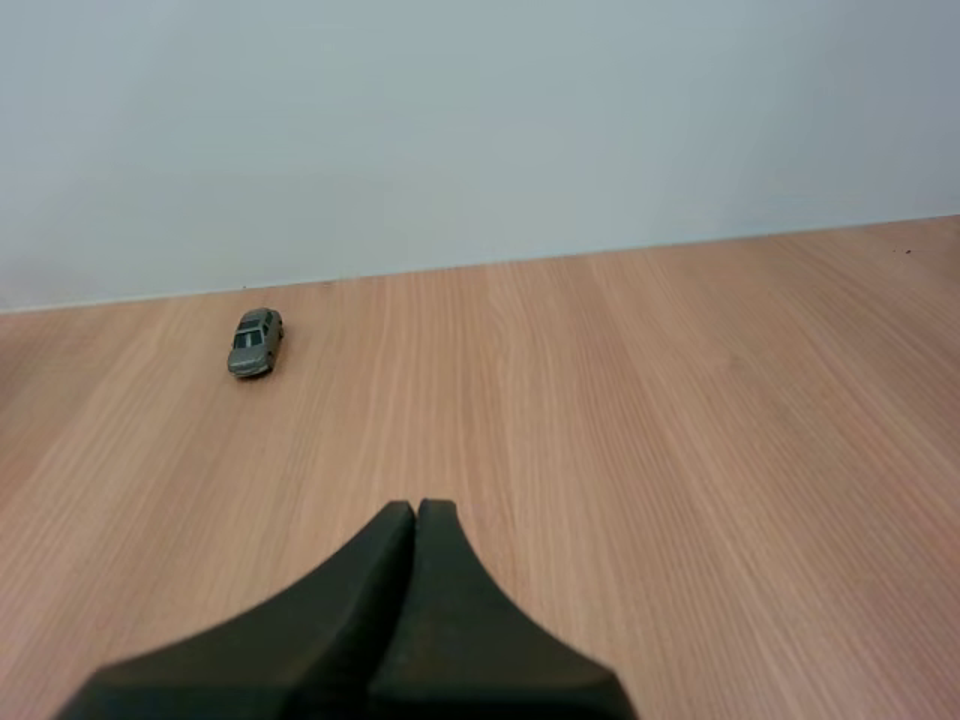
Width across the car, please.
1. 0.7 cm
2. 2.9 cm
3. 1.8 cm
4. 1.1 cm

2.

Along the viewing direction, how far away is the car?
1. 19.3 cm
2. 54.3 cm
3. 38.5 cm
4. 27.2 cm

3.

